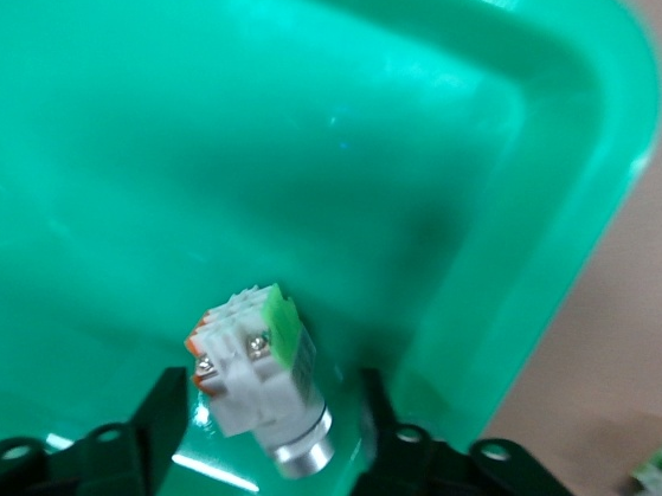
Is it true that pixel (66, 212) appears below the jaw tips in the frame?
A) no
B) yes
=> A) no
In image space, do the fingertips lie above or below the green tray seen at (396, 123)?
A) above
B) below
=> B) below
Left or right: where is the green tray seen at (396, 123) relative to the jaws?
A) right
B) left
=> A) right
